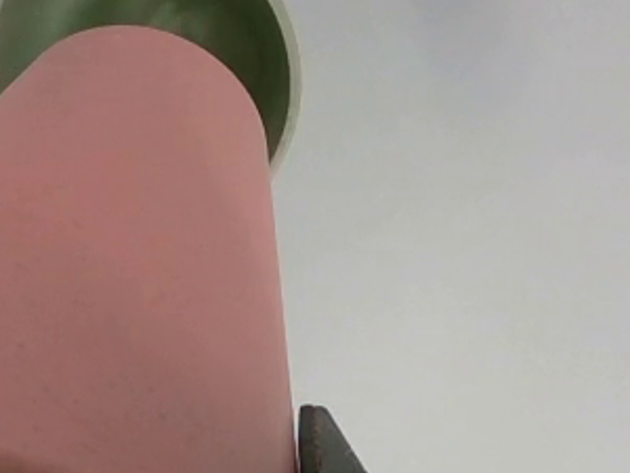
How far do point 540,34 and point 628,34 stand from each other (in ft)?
0.115

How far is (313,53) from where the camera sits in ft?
1.137

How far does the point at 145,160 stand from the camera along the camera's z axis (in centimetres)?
12.9

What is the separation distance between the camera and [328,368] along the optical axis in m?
0.381

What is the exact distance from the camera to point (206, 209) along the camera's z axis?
0.128 meters

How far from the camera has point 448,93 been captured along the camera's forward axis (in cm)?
34.9

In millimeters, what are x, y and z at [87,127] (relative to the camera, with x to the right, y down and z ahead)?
(-37, -17, 133)

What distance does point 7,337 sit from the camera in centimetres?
8.5

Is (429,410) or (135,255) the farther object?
(429,410)

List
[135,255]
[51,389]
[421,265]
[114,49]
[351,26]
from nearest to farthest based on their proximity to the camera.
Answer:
[51,389]
[135,255]
[114,49]
[351,26]
[421,265]

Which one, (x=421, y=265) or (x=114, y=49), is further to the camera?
(x=421, y=265)

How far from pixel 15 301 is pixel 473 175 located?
0.288m

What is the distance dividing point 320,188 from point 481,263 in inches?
3.12

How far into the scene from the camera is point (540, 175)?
35.7 cm

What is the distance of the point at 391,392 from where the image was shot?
1.258 feet

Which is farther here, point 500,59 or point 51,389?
point 500,59

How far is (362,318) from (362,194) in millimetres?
57

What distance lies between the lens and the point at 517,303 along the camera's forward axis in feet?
1.218

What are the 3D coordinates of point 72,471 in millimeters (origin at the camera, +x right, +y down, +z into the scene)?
(-23, 22, 75)

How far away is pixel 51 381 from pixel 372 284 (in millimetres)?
294

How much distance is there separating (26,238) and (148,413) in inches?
1.19

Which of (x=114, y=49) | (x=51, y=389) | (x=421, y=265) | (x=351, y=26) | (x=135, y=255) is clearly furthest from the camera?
(x=421, y=265)

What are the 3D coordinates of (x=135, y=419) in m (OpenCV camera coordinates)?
(-0.019, 0.019, 0.083)
